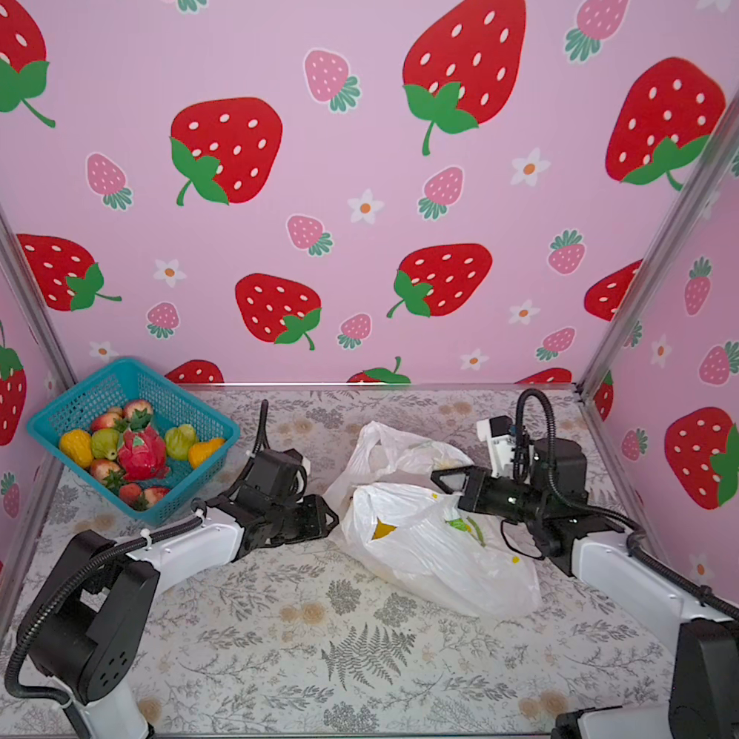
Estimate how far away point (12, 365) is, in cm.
103.3
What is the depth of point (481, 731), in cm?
79.4
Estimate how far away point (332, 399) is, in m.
1.219
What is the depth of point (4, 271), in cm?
99.6
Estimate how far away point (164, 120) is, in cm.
84.4
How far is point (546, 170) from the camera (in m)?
0.910
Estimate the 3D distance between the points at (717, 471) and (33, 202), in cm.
124.0
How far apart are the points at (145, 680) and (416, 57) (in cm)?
101.9
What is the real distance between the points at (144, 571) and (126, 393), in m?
0.769
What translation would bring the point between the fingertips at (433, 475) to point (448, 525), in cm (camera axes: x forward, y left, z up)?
-6.3, -0.8, -6.9
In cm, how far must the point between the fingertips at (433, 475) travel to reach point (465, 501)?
9.7
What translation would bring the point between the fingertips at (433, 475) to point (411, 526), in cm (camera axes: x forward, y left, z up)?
-9.0, 5.3, -6.7
